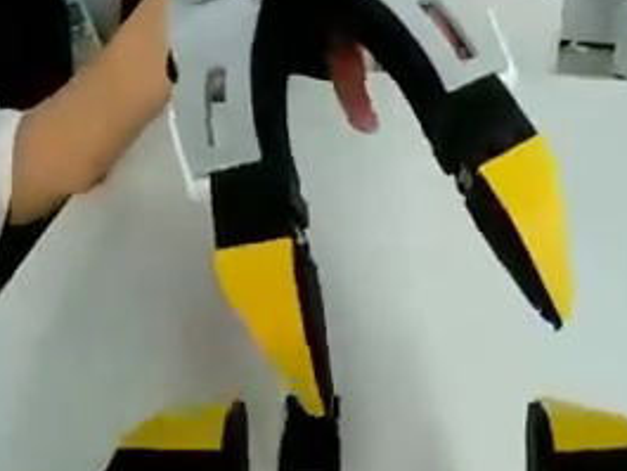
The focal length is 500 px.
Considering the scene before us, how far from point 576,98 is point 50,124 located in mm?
509

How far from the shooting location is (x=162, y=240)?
0.931 feet

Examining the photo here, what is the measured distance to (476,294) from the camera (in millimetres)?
229

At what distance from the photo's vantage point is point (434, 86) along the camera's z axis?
0.14 meters

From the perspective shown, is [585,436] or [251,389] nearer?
[585,436]

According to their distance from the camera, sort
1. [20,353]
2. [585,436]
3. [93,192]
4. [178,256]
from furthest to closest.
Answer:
[93,192]
[178,256]
[20,353]
[585,436]

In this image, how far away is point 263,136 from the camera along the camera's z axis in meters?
0.14

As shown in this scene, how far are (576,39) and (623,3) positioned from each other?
74.1cm

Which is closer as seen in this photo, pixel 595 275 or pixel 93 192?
pixel 595 275

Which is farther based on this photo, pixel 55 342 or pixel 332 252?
pixel 332 252

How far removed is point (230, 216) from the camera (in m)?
0.14

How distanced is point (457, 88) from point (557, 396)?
125mm

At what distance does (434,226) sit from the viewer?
28.3 cm

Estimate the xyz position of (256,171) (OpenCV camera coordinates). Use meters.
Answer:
(-0.016, -0.018, 0.139)

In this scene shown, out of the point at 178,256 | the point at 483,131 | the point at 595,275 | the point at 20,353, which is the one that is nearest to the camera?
the point at 483,131

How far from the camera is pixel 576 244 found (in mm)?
255

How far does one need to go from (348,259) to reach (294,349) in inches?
5.20

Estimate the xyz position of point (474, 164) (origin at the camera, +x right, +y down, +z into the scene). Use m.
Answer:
(0.043, -0.019, 0.129)

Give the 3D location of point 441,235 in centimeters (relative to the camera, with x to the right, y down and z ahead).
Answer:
(7.1, 0.0, 27.4)

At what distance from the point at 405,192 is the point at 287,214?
194mm

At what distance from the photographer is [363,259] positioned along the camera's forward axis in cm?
26.0

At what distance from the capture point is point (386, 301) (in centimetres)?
23.0

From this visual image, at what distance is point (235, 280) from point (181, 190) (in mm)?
214
